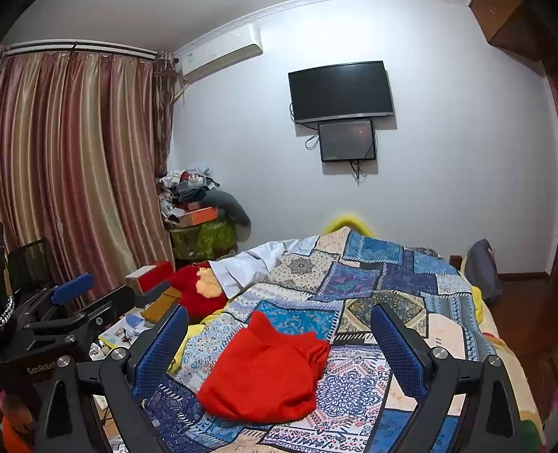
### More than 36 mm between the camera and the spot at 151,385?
Yes.

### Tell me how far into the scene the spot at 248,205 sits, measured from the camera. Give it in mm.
Approximately 2022 mm.

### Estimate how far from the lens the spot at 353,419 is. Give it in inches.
Approximately 9.4 in.

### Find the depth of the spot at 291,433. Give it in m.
Approximately 0.237 m.

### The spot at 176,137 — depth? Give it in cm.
Approximately 216.1 cm.

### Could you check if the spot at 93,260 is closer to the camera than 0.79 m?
No.

